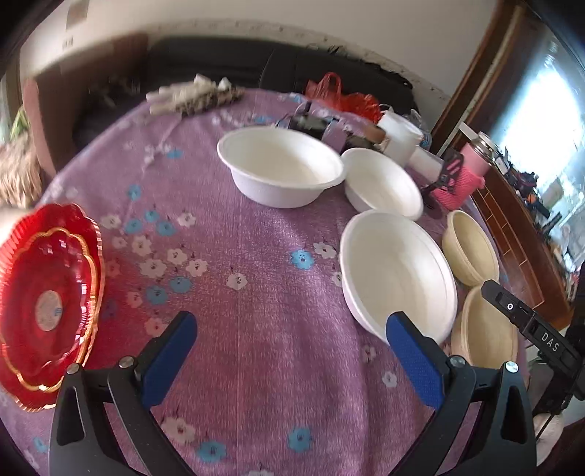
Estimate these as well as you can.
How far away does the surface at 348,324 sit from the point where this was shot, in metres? 0.199 m
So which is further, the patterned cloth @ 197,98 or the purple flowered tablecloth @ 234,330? The patterned cloth
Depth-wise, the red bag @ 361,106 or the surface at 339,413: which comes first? The surface at 339,413
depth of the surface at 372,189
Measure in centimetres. 31.0 cm
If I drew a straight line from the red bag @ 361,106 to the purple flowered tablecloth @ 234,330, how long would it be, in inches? 45.9 in
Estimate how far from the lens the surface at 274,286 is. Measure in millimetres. 208 mm
